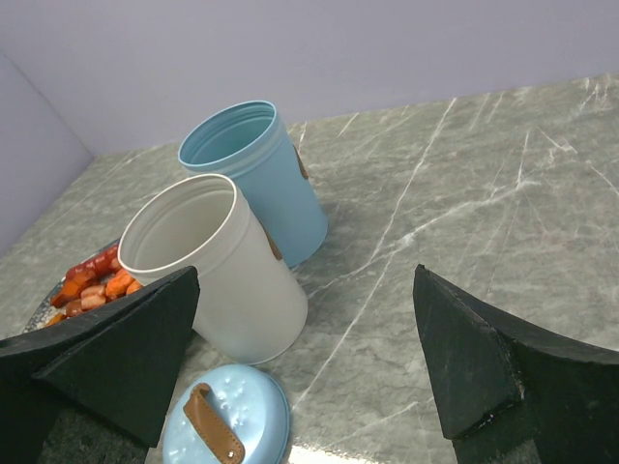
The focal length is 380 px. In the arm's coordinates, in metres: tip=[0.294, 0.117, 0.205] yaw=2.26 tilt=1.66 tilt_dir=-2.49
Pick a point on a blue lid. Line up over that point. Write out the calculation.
Blue lid: pixel (228, 421)
Where the gripper would land: (403, 435)
Offset right in the picture: about -0.133 m
Offset up in the picture: about 0.014 m
Picture right, in the arm's axes = (cos(yaw), sin(yaw)) = (cos(2.26), sin(2.26)) = (-0.636, 0.772)
Picture up, in the arm's axes = (-sin(yaw), cos(yaw)) = (-0.772, -0.636)
Move = offset right * picture right + offset up * picture up = -0.133 * (-0.636, 0.772) + 0.014 * (-0.772, -0.636) = (0.074, -0.112) m
Target = tip + move = (0.294, 0.117) + (0.074, -0.112) = (0.368, 0.005) m
Length of the move = sqrt(0.074^2 + (-0.112)^2) = 0.134 m
Lined up already (within 0.02 m)? 0.134 >= 0.02, so no
